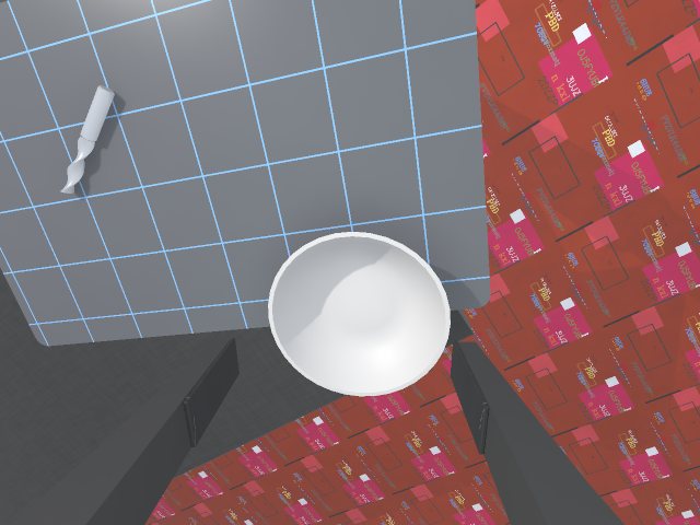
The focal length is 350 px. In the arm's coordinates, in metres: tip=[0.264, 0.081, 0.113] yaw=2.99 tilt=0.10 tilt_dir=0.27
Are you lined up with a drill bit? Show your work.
Drill bit: at (89, 135)
Spot straight below the gripper: (370, 256)
Offset right in the picture ≈ -0.196 m
Offset up in the picture ≈ 0.084 m
Picture right, in the arm's axes = (cos(yaw), sin(yaw)) = (cos(2.99), sin(2.99)) = (-0.989, 0.151)
Picture up, in the arm's axes = (-sin(yaw), cos(yaw)) = (-0.151, -0.989)
Move = offset right × picture right + offset up × picture up = -0.196 × (-0.989, 0.151) + 0.084 × (-0.151, -0.989) = (0.181, -0.113) m
Goal = tip + move = (0.264, 0.081) + (0.181, -0.113) = (0.445, -0.032) m
Distance to move = √(0.181² + (-0.113)²) = 0.213 m
Lined up (within 0.02 m)? 0.213 ≥ 0.02, so no
